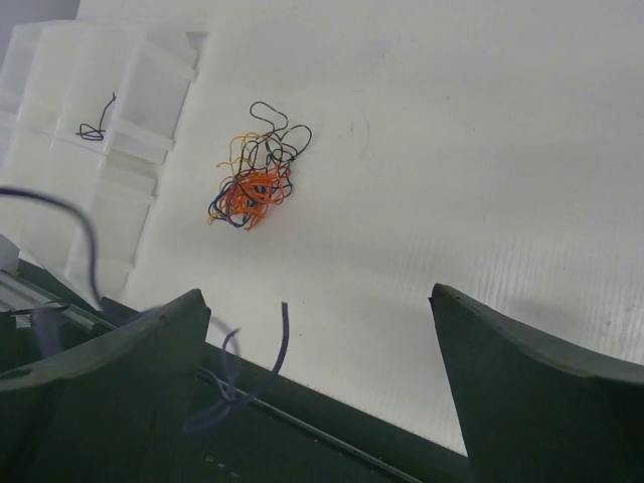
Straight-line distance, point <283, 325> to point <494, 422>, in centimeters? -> 28.2 cm
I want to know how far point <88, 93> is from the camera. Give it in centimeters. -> 48.3 cm
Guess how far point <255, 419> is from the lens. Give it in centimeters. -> 36.0 cm
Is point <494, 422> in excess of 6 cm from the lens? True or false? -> True
